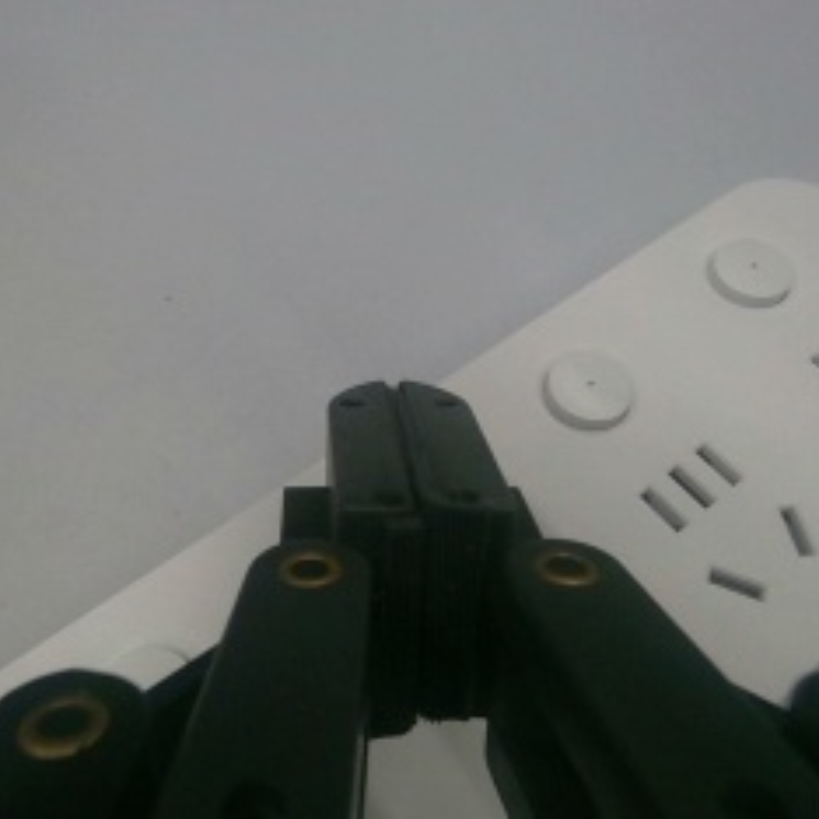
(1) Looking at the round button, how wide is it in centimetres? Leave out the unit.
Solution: 1.4
